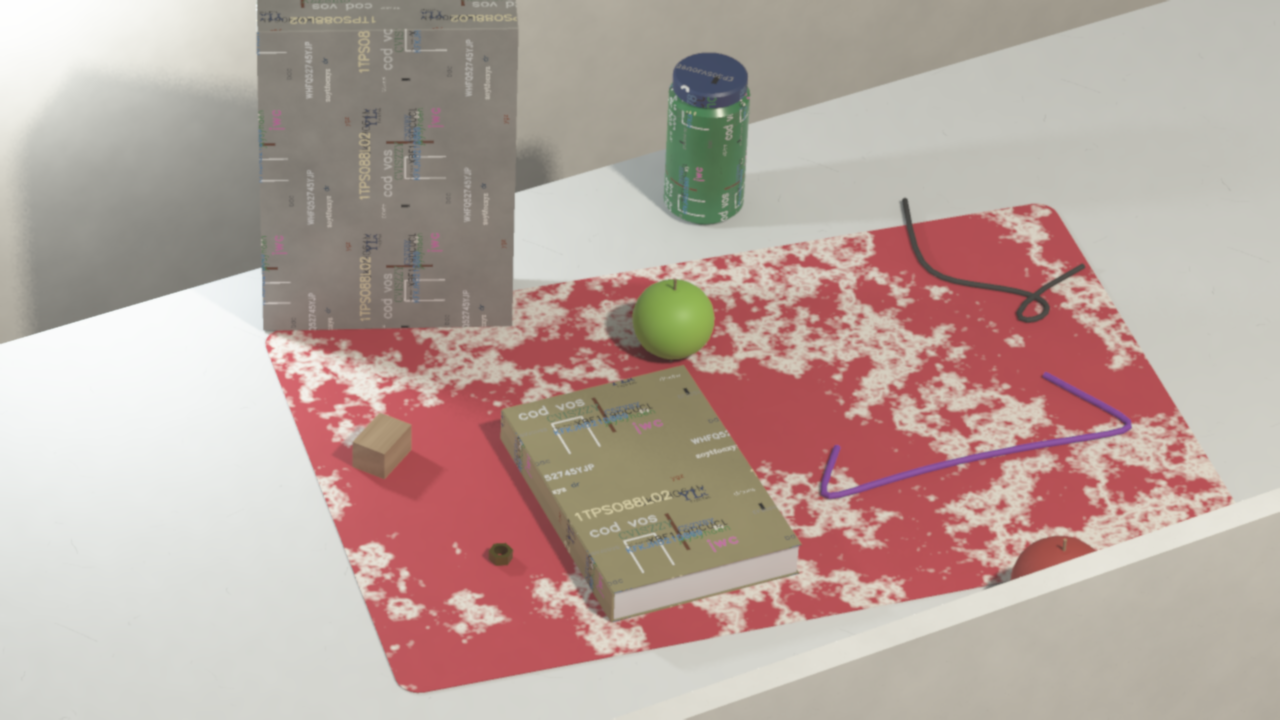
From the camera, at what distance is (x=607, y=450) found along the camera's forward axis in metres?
3.498

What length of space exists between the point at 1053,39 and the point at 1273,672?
0.937 metres

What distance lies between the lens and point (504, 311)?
11.956 ft

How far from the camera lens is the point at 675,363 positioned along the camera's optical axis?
362.7 centimetres

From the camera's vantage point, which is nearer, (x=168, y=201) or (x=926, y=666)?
(x=926, y=666)

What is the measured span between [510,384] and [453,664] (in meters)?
0.320

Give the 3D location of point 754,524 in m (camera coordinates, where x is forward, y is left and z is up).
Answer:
(3.439, -0.085, -0.122)

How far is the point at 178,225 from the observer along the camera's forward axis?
388.3 centimetres

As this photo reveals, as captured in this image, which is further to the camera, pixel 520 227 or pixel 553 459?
pixel 520 227

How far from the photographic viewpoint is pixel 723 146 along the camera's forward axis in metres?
3.712

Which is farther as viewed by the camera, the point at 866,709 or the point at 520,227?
the point at 520,227

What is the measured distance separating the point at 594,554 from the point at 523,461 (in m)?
0.132

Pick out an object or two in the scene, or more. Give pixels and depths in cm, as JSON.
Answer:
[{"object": "box", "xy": [387, 162], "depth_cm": 354.3}, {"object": "book", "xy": [649, 493], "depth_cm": 346.2}]

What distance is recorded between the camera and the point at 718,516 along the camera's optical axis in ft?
11.300

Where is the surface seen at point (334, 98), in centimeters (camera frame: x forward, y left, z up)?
(350.0, 23.1, 19.8)

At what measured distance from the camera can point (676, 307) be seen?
141.45 inches

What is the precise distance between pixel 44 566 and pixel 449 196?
430 millimetres

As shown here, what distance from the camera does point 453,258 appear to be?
3607mm
